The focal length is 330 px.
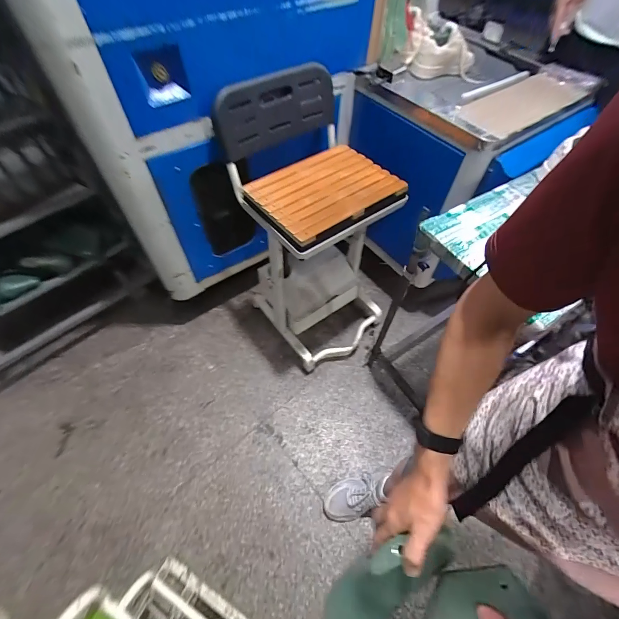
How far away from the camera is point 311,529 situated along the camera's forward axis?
1.022m

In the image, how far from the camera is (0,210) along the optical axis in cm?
107.5

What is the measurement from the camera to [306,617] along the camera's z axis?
0.913 meters

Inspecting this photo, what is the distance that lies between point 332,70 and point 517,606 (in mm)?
1545

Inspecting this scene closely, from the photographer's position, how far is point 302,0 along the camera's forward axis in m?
0.675

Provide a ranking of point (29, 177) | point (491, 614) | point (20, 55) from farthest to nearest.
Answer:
point (29, 177), point (20, 55), point (491, 614)

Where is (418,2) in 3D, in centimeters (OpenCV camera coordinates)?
(30.7, -86.5, 92.1)

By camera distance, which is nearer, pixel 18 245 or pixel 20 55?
pixel 20 55

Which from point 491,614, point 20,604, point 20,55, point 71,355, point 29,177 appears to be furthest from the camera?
point 71,355

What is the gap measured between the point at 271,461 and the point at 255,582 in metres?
0.325

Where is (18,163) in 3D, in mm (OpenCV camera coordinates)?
(-909, -456, 1022)

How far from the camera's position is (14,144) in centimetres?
98.6

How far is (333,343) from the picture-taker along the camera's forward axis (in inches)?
55.78

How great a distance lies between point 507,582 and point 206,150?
3.378 feet

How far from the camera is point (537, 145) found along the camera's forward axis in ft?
2.997

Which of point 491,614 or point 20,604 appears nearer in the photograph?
point 491,614

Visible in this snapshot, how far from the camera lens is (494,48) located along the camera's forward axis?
1071mm

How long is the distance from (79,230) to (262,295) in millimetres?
660

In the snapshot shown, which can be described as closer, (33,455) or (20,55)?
(20,55)

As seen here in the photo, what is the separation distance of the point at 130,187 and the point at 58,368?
853mm

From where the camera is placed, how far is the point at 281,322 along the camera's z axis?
1.260 meters

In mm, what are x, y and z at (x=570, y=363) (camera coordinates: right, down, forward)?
(360, 74, 450)

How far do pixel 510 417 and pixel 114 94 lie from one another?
0.960 metres
